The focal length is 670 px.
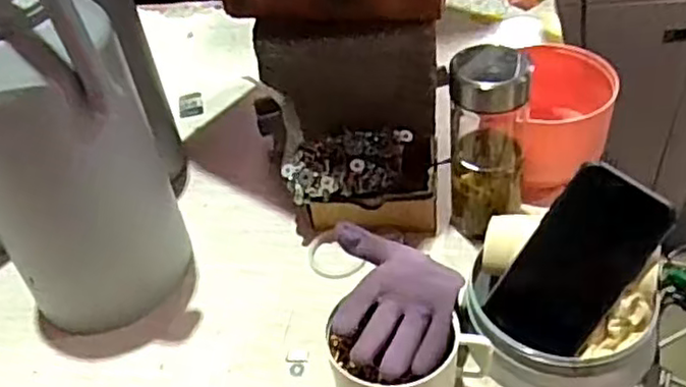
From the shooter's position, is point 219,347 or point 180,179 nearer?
point 219,347

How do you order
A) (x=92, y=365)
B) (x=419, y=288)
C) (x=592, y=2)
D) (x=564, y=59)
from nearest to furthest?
1. (x=419, y=288)
2. (x=92, y=365)
3. (x=564, y=59)
4. (x=592, y=2)

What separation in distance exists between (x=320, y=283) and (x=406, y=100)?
21.3cm

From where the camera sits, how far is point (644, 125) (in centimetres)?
127.3

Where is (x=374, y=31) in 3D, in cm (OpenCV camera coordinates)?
(3.2, -16.6, 69.0)

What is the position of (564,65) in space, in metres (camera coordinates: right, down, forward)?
(0.253, -0.146, 0.771)

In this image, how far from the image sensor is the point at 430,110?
734mm

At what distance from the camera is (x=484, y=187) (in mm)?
669

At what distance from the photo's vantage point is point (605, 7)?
3.758 ft

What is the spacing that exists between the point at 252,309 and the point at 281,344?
54 millimetres

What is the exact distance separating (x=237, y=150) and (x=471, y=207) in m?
0.316

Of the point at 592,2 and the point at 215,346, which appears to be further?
the point at 592,2

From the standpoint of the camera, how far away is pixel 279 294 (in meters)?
0.682

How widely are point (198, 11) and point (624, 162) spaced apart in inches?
33.73

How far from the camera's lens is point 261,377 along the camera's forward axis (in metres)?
0.614

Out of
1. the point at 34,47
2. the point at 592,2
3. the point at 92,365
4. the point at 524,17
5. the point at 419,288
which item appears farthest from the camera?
the point at 592,2

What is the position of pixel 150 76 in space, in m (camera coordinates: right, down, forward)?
(-0.221, -0.133, 0.770)

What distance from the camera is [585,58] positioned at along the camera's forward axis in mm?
755

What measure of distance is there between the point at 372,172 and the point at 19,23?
349 millimetres

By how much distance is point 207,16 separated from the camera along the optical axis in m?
1.107

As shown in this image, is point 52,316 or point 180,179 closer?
point 52,316

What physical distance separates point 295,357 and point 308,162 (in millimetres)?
196

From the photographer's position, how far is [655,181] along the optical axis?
1.359 metres
